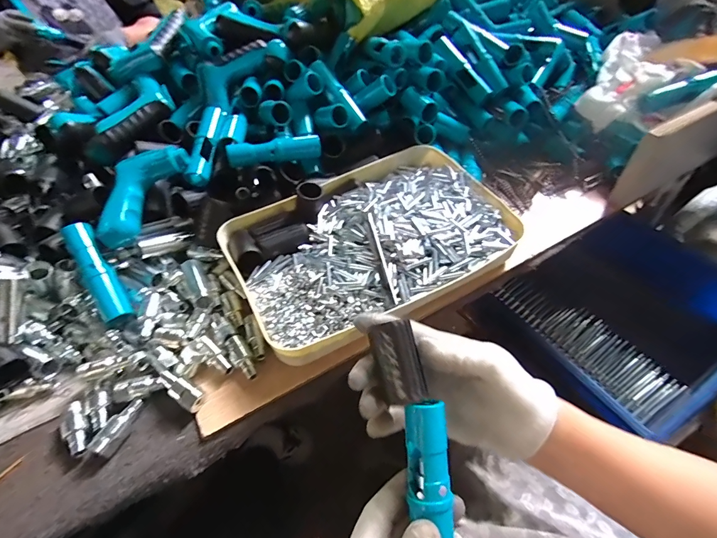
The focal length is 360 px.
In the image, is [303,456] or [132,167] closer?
[132,167]

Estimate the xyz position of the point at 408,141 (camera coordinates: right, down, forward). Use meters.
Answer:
(0.077, -0.197, 0.559)

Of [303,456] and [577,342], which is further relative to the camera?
[303,456]

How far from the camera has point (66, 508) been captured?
0.315 metres

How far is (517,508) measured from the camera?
1.356 ft

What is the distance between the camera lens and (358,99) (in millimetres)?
535

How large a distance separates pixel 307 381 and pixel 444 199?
0.883 feet

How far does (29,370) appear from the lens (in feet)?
1.234

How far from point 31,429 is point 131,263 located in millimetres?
192

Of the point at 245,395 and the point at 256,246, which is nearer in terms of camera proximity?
the point at 245,395

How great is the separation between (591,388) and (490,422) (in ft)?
1.194

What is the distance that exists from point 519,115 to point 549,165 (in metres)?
0.088

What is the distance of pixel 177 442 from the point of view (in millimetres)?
344

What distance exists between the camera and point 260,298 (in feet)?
1.324

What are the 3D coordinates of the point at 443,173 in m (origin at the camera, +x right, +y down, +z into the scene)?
(0.117, -0.131, 0.499)

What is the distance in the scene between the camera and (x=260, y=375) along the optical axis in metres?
0.377

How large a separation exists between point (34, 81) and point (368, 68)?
939 mm

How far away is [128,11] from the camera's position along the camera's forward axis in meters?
1.204

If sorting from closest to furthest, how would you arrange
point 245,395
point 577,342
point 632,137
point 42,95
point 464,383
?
1. point 464,383
2. point 245,395
3. point 632,137
4. point 577,342
5. point 42,95

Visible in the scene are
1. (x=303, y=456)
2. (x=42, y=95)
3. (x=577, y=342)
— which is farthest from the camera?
(x=42, y=95)

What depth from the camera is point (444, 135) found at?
0.578 metres

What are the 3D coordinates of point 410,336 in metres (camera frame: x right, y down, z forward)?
(0.039, 0.050, 0.270)

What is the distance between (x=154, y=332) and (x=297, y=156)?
0.901 ft
